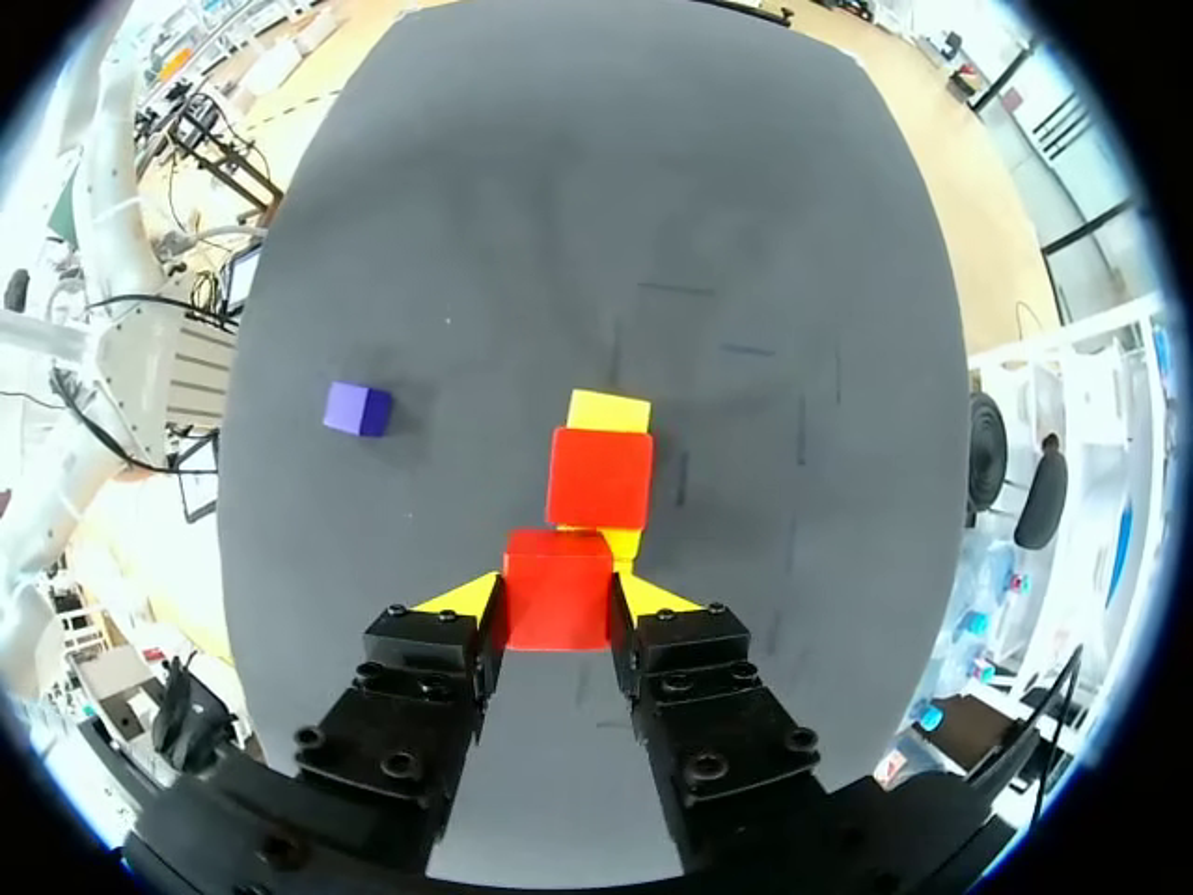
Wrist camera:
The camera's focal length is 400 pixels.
For a 10 mm opening, is the placed red cube at column 599, row 485 narrow enough? Yes or no? no
How far does the placed red cube at column 599, row 485 sit from the purple cube at column 358, row 409? Roughly is fine. Tell me briefly. They're about 167 mm apart.
Depth-wise, which is further back, the placed red cube at column 599, row 485 or the purple cube at column 358, row 409? Tell me briefly. The purple cube.
